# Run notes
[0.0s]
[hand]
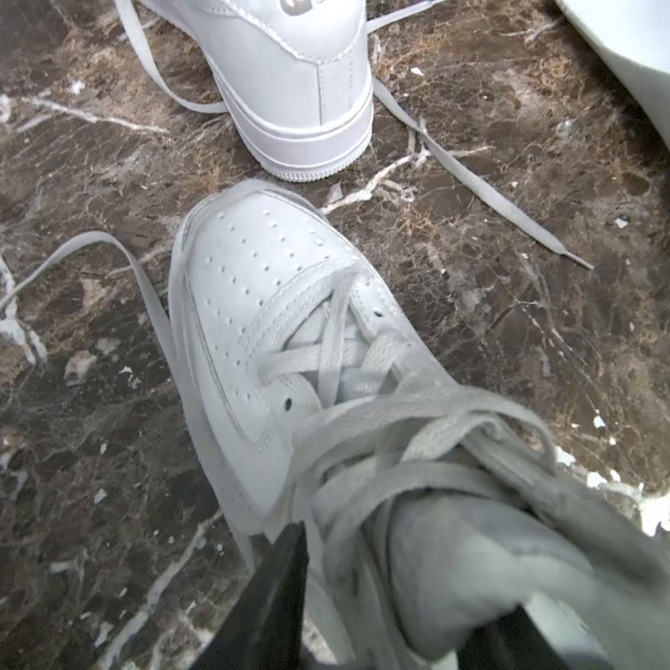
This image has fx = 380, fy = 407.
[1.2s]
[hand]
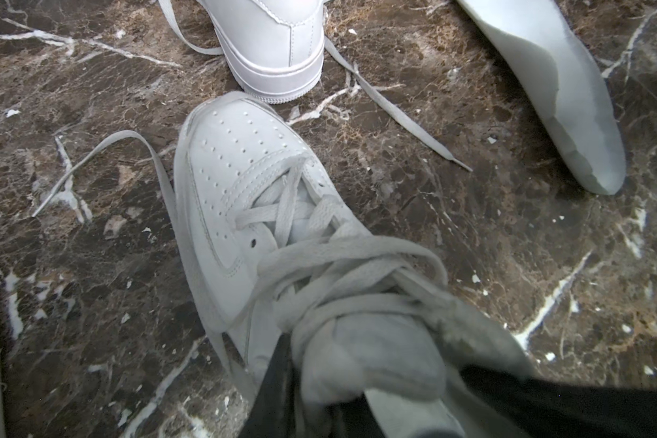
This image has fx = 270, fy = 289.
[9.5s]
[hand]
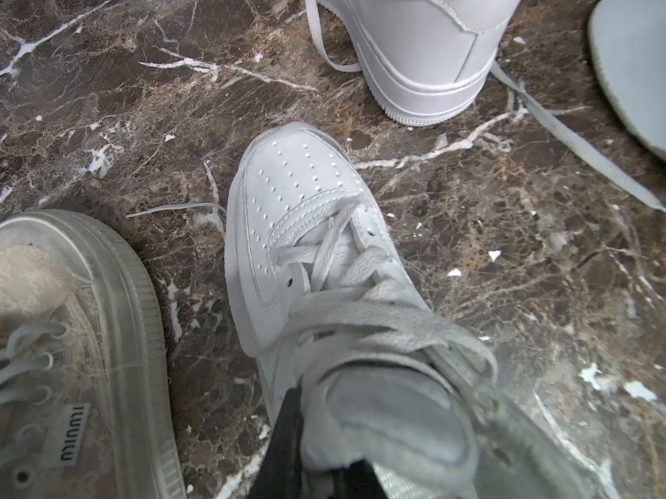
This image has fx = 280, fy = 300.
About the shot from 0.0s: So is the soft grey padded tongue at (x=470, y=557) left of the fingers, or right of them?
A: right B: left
A
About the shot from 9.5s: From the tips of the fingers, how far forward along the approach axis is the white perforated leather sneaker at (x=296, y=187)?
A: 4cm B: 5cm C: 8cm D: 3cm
C
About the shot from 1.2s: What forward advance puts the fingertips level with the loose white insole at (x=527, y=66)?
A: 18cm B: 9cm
A
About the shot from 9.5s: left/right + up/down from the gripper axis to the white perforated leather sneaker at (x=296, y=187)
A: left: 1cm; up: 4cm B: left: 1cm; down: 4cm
A
